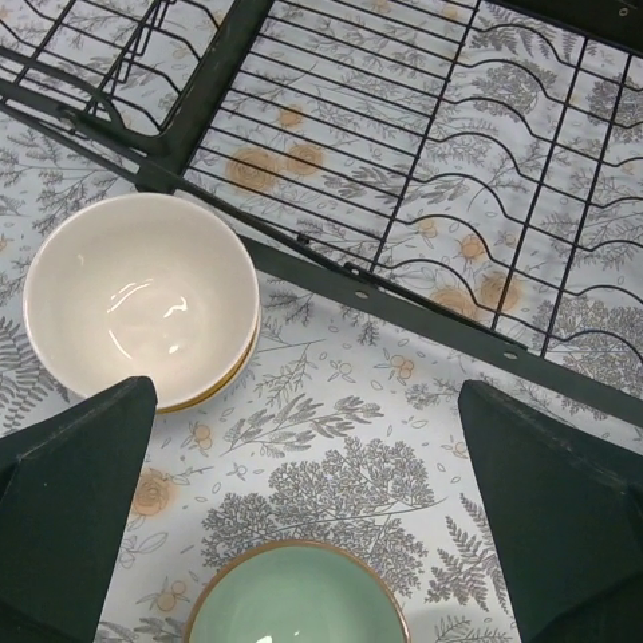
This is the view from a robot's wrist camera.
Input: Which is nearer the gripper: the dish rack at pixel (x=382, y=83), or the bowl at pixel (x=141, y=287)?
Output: bowl
